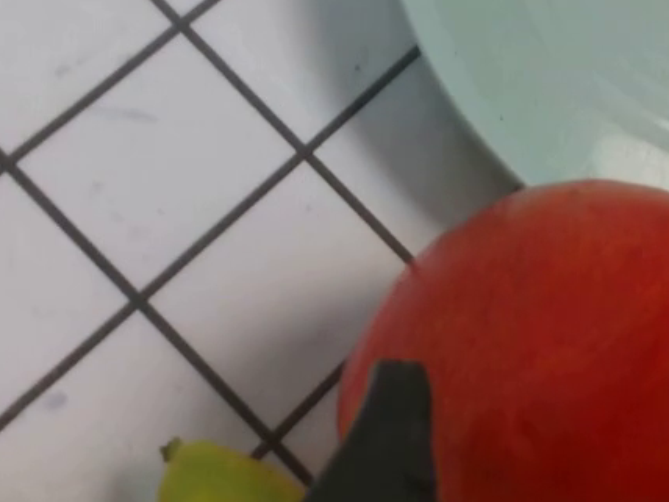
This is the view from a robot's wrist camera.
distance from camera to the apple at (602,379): 11.4 cm
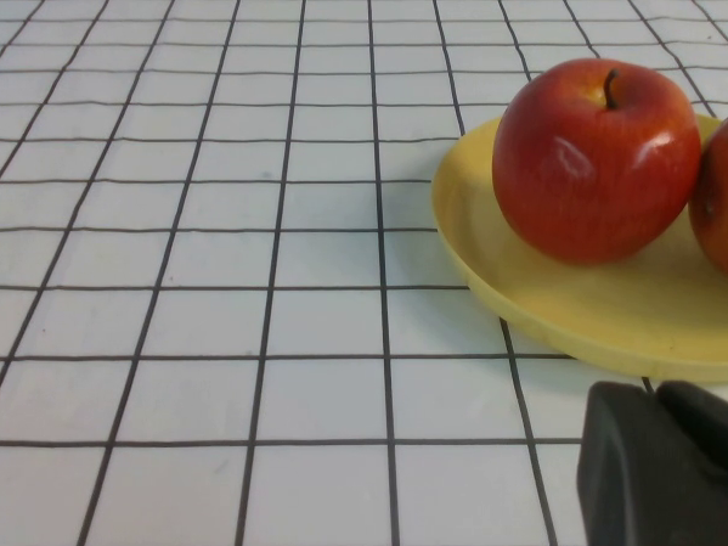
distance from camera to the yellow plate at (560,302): 30.0 cm
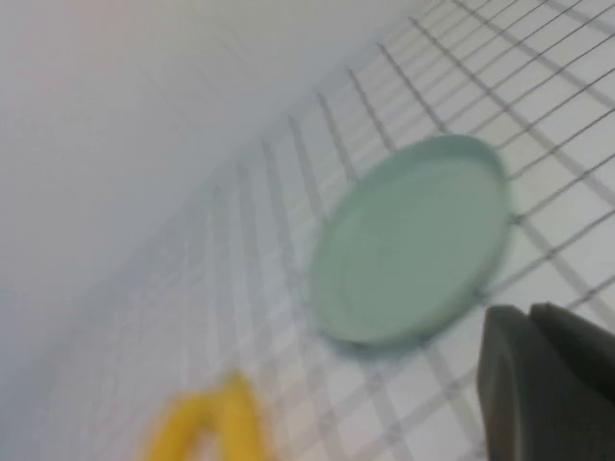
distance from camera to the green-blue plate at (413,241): 44.4 cm
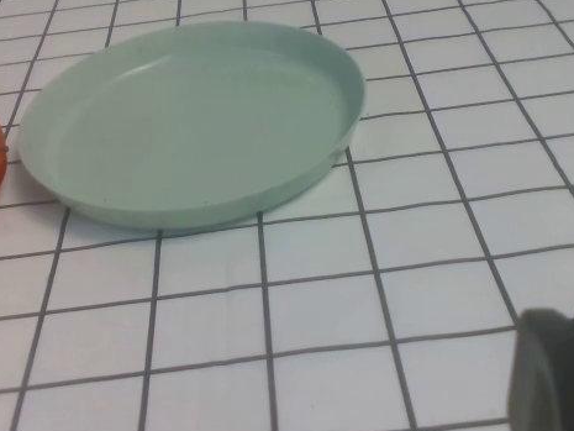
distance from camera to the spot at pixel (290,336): 31.1 cm
